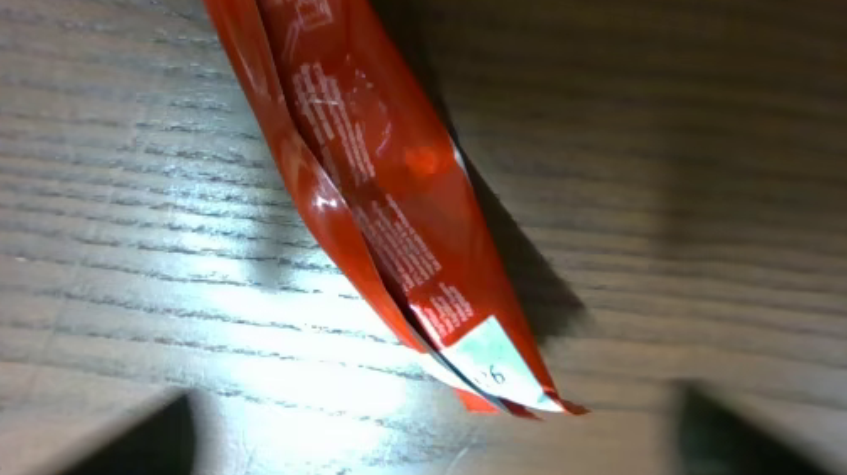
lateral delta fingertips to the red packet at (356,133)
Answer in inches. Left: 0.5 inches.
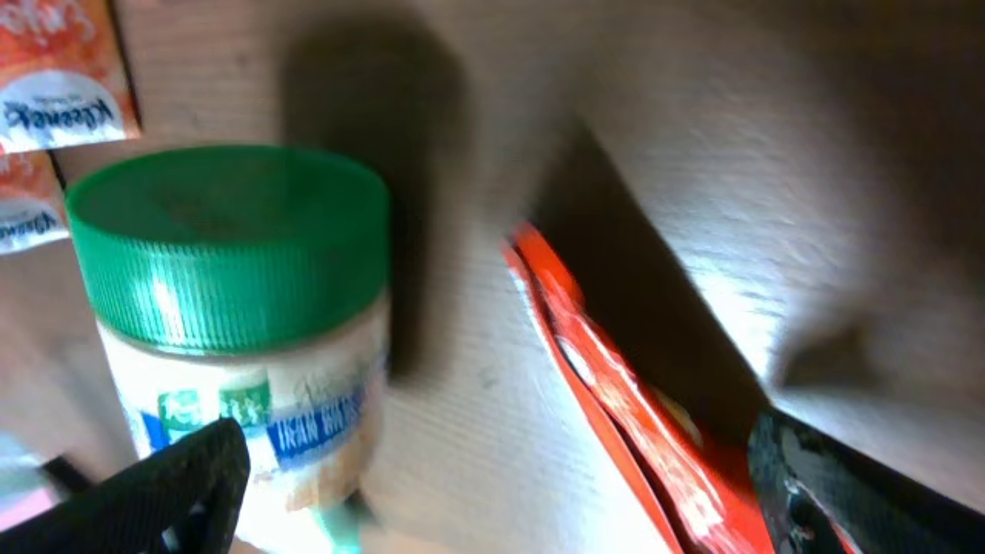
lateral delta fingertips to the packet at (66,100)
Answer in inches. Left: 5.7 inches.
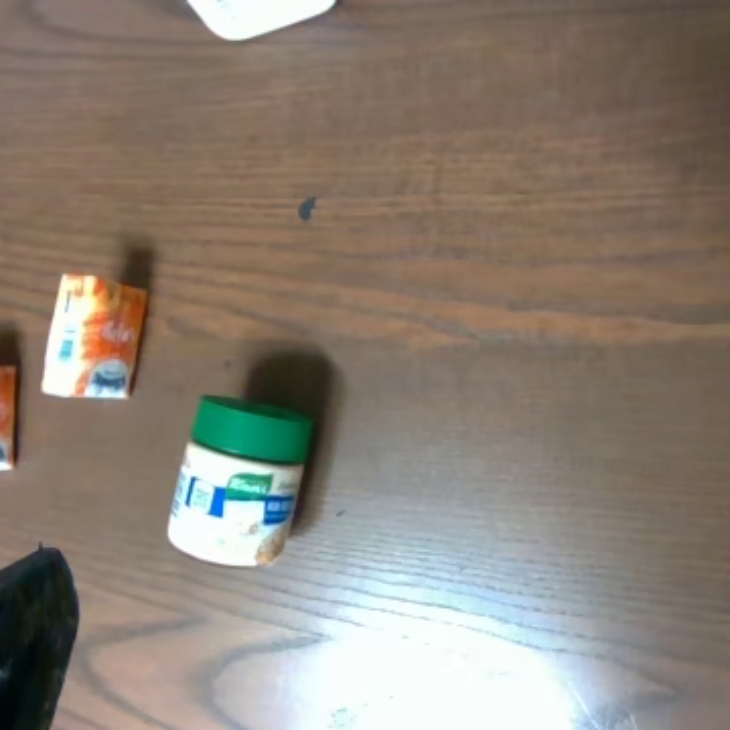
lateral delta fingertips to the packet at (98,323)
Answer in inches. Left: 7.3 inches.
